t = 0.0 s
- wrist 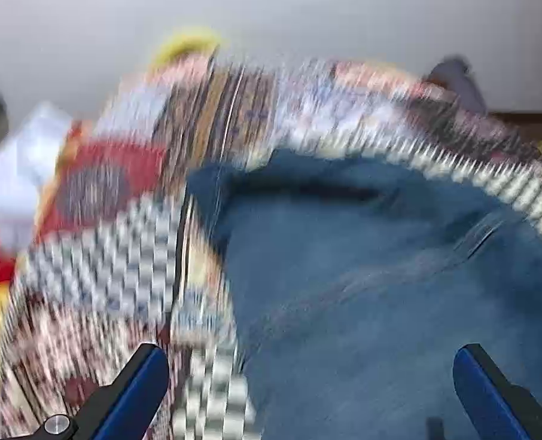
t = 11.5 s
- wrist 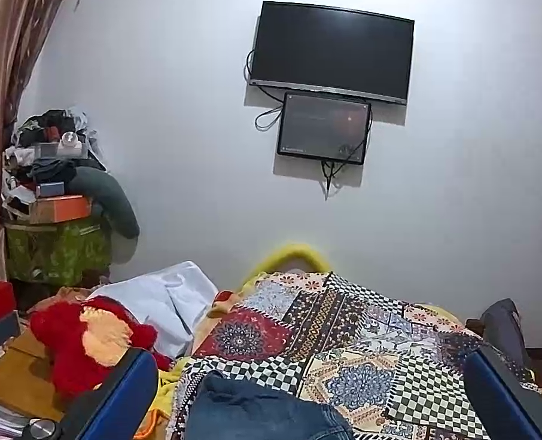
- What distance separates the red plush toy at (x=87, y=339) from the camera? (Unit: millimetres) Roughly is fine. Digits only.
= 647
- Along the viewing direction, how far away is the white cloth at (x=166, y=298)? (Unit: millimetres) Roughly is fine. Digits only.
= 1084
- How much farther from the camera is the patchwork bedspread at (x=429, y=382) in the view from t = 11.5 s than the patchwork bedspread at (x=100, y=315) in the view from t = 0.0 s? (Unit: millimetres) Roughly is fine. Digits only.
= 279
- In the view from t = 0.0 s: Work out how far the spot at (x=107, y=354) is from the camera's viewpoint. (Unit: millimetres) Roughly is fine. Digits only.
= 310
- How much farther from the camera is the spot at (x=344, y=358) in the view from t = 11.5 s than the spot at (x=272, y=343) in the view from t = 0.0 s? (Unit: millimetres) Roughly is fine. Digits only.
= 487
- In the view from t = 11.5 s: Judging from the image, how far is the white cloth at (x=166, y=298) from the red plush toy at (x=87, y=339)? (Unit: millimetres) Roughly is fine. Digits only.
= 441
